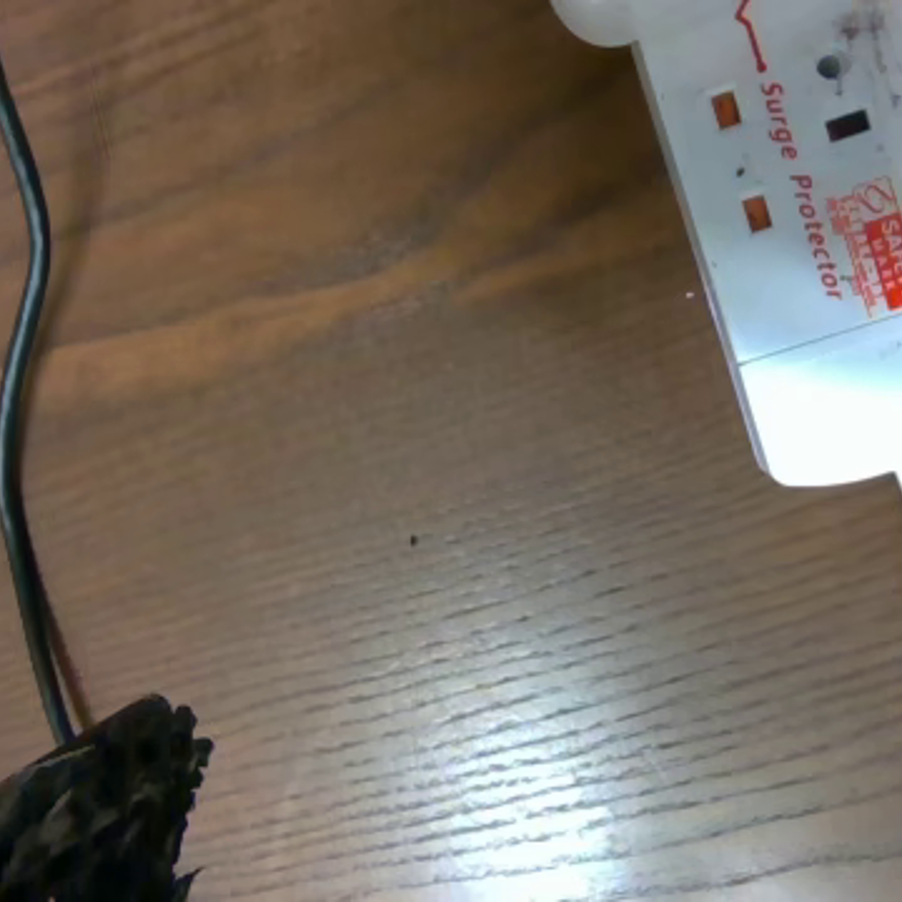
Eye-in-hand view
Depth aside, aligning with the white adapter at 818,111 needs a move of 5.1 cm to the right and 6.5 cm up.
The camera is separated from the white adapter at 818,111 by 16.5 cm.
